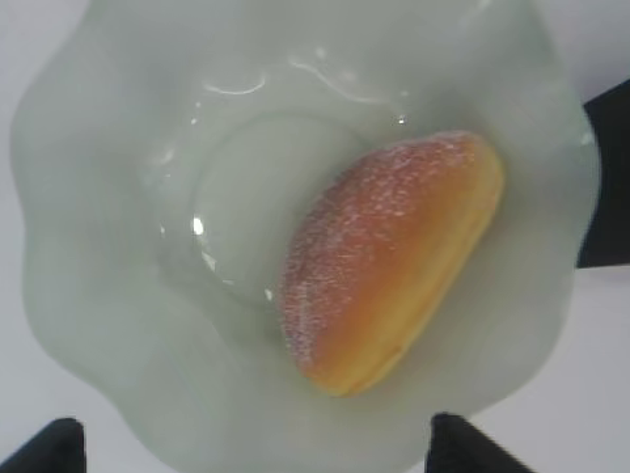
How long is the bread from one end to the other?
11.0 centimetres
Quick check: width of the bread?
5.9 centimetres
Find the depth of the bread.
23.0 centimetres
